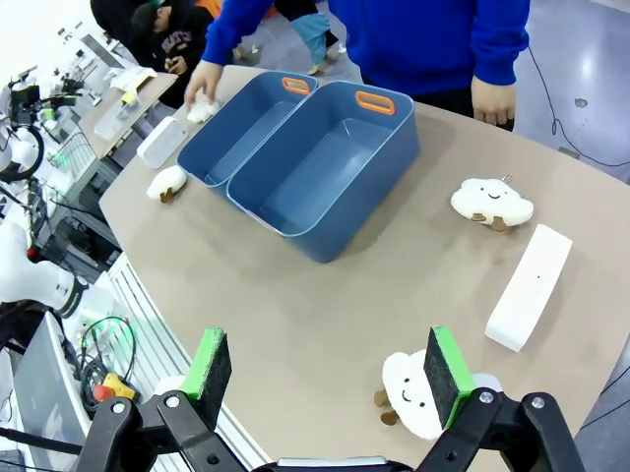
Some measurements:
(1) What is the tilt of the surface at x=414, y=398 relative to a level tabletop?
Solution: 8 degrees
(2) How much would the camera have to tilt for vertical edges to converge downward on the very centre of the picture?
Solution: 39 degrees
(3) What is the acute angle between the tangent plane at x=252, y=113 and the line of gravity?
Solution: 5 degrees
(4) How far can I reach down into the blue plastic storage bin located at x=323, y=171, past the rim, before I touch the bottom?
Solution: 0.09 metres
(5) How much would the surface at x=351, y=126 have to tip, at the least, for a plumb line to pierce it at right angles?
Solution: 11 degrees
